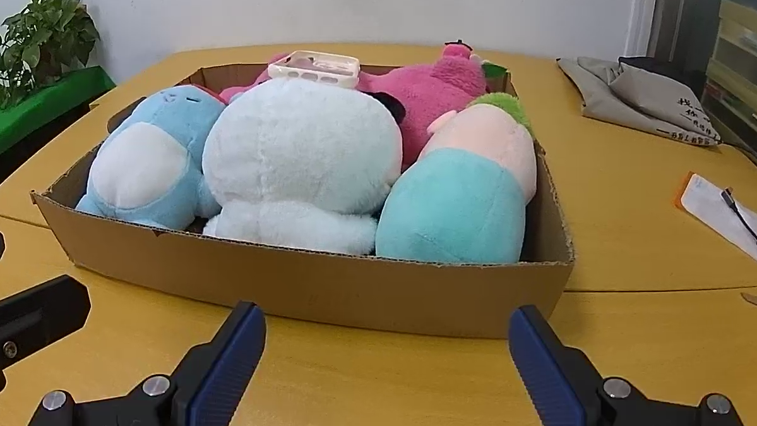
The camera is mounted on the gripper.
Operator: Is it left or right that the grey cloth bag at [623, 95] needs to move in order to be horizontally centred in the image?
Robot: Left.
Operator: Getting the pink plush at [441, 86] to the white plush at [300, 160] means moving it which way on screen, right or left?
Robot: Left.
Operator: To end up at the shallow cardboard box at [360, 292], should the grey cloth bag at [623, 95] be nudged left or right?
Robot: Left.
Operator: With the camera as the reference point, is the shallow cardboard box at [360, 292] closer or farther than the grey cloth bag at [623, 95]?
Robot: Closer.
Operator: In the picture, would the blue plush at [454, 206] be moved right or left to get to the white plush at [300, 160]?
Robot: Left.
Operator: With the grey cloth bag at [623, 95] as the destination, does the blue plush at [454, 206] travel closer to the camera or farther from the camera?
Robot: Farther.
Operator: Quick one: the blue plush at [454, 206] wider than 6 inches? Reply YES or NO.
Robot: NO.
Operator: Destination is the pink plush at [441, 86]. Moving the blue plush at [454, 206] there: closer to the camera or farther from the camera?
Robot: Farther.
